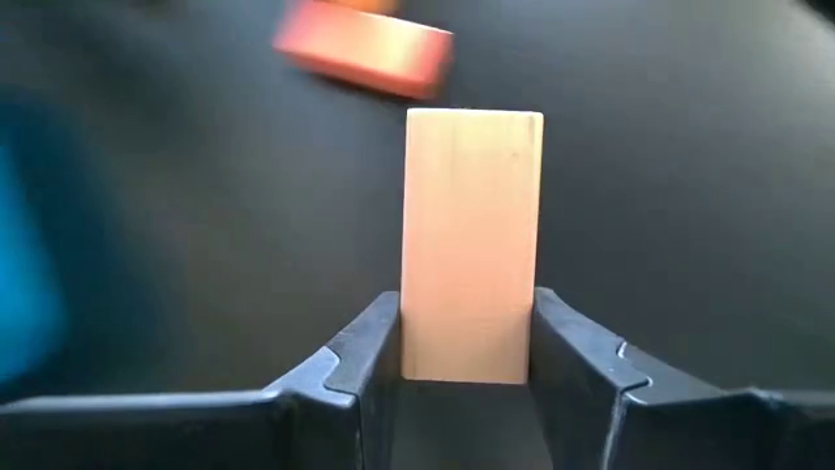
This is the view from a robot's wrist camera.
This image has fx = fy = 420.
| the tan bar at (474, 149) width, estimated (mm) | 32 |
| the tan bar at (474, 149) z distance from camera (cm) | 10.3 |
